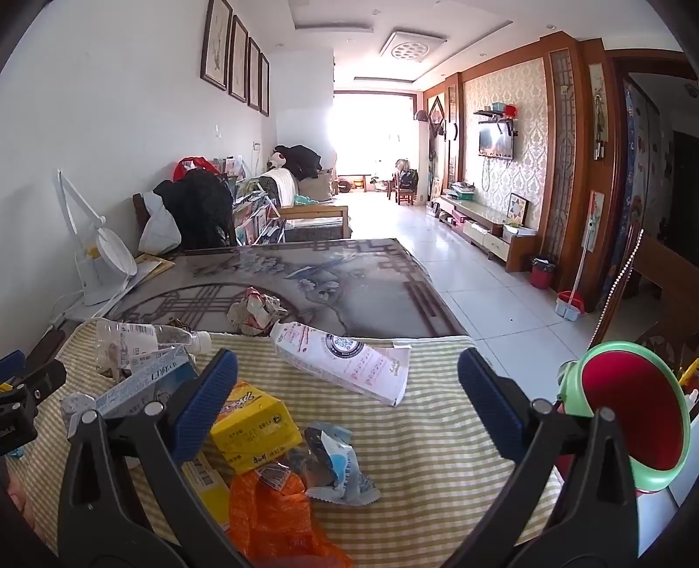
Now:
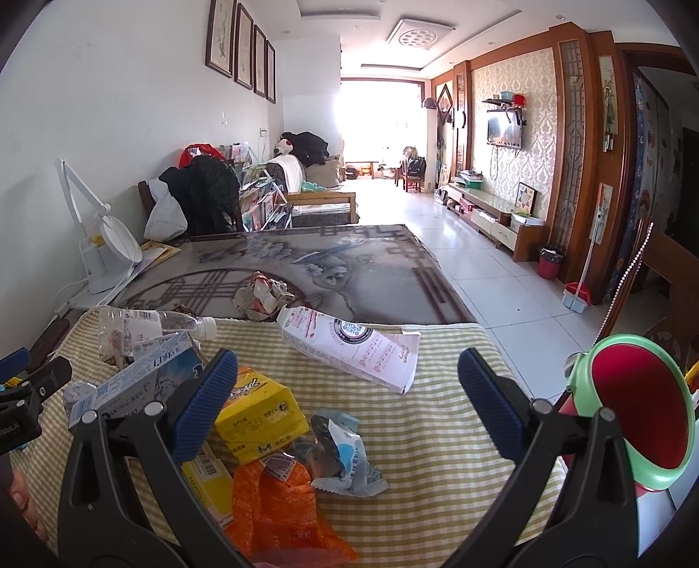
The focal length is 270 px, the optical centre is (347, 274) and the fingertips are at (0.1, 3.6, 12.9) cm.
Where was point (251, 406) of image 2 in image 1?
[246, 419]
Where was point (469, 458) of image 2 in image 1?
[461, 467]
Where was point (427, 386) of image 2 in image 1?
[418, 398]
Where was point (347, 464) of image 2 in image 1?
[340, 474]
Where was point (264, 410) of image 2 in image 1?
[259, 423]
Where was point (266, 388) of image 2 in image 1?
[260, 401]
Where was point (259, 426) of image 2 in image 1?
[254, 437]
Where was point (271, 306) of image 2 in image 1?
[265, 321]
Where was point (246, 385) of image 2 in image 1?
[241, 398]
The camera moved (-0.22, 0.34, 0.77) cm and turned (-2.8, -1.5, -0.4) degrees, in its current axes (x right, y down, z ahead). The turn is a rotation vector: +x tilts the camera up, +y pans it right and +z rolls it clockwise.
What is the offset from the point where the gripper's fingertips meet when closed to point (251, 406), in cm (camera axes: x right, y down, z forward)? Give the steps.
In image 1: (246, 419)
Lens distortion: too large to triangulate
Depth by eye ≈ 14.4 cm
Right of the camera ≈ -5.9 cm
Down from the camera ≈ 8.2 cm
From the fingertips = (right, down, depth) − fingertips = (-5.9, 8.2, 14.4) − (0.1, 3.6, 12.9) = (-6.0, 4.6, 1.5) cm
Between the fingers? no
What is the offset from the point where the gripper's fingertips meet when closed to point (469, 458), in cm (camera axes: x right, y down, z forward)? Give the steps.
In image 1: (461, 467)
Lens distortion: too large to triangulate
Depth by eye ≈ 18.6 cm
Right of the camera ≈ 11.2 cm
Down from the camera ≈ 17.0 cm
From the fingertips = (right, down, depth) − fingertips = (11.2, 17.0, 18.6) − (0.1, 3.6, 12.9) = (11.1, 13.4, 5.7) cm
Between the fingers? no
